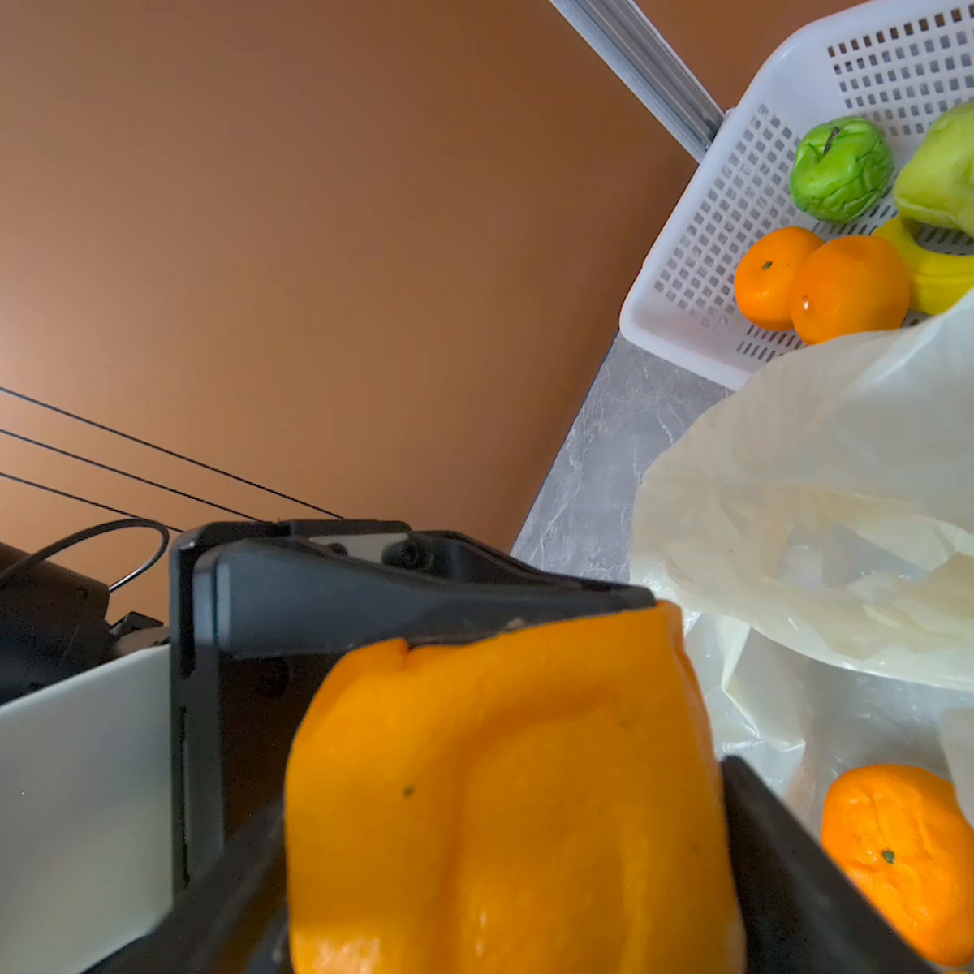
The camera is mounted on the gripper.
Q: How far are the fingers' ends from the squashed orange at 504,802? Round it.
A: Around 0.03 m
